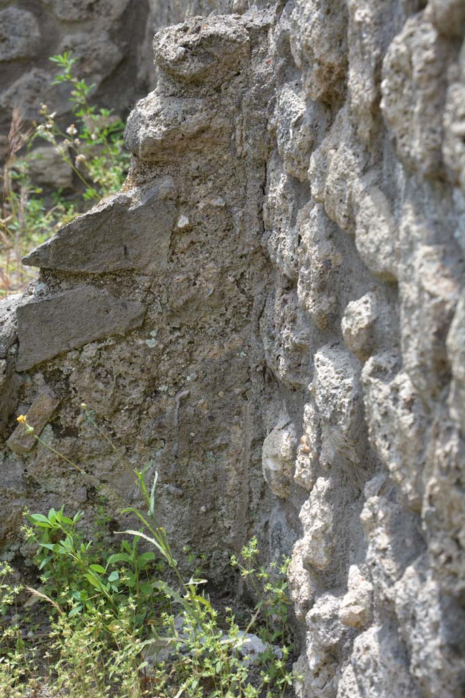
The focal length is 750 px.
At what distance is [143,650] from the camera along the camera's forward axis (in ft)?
6.18

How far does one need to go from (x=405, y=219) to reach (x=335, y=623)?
2.61 ft

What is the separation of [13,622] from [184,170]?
1305mm

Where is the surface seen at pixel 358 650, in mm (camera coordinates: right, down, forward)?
(214, 511, 1268)

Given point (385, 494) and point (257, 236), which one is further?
point (257, 236)

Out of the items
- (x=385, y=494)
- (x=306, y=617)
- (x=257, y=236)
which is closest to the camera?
(x=385, y=494)

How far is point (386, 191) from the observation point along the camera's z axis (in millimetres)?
1164

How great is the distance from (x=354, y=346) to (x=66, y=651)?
1059 mm

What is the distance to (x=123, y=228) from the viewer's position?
1952 mm

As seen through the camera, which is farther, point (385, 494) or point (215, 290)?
point (215, 290)

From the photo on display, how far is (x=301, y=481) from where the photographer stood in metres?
1.63

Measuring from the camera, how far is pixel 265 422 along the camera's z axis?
200 centimetres

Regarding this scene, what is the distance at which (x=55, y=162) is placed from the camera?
4.15 m

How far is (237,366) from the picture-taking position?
2.03 metres

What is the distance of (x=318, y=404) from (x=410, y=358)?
436 mm

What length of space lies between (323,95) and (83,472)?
1.15m

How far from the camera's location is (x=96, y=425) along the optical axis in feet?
6.80

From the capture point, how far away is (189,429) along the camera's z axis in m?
2.07

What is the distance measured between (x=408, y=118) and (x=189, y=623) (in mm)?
1275

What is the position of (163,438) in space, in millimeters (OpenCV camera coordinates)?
(-192, 250, 2084)

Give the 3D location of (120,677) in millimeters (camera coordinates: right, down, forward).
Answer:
(-280, 821, 1871)

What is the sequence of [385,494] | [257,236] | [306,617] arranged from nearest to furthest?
[385,494] → [306,617] → [257,236]
